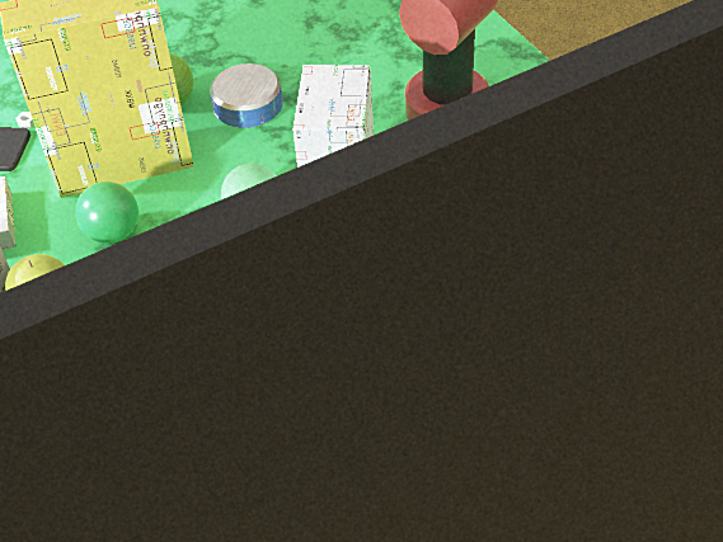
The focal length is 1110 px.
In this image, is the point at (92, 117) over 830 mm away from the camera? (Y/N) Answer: Y
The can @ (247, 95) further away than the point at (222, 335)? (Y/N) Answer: Y
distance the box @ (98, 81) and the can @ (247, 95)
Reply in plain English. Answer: Roughly 204 mm in a straight line.
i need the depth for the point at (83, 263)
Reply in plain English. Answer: 390 mm or so.
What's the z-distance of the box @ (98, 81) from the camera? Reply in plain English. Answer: Somewhere near 1149 mm.
